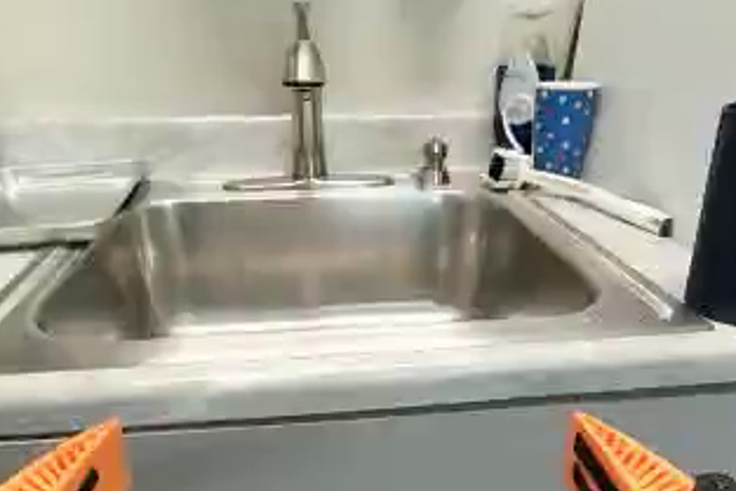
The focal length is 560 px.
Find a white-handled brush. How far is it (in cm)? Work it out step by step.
Pixel: (511, 170)
Edges: (490, 166), (669, 217)
Apparent size = √((669 - 490)² + (217 - 166)²) = 186 px
Actual size ≈ 25.3 cm
Distance from the camera = focal length × actual size / apparent size = 560 × 25.3 / 186 = 76.2 cm
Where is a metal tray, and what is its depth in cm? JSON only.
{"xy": [29, 205], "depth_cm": 77.9}
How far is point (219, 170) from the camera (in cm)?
92.7
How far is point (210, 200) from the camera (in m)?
0.814
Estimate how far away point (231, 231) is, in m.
0.829
